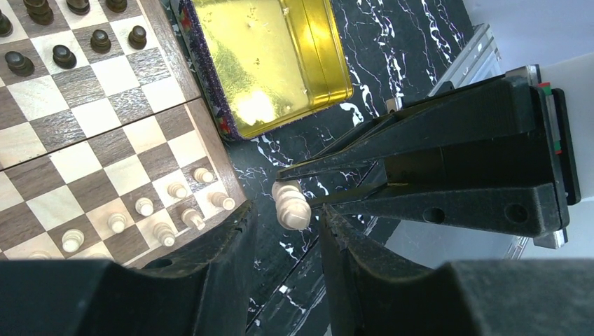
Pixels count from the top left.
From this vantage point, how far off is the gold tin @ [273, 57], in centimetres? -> about 38.0 cm
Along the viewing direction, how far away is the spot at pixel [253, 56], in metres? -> about 0.366 m
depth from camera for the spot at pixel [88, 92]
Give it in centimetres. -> about 26.4 cm
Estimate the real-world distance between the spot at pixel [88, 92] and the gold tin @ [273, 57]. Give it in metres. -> about 0.209 m
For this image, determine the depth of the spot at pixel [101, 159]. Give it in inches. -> about 10.7 in
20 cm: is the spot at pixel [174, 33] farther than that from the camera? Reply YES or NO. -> YES
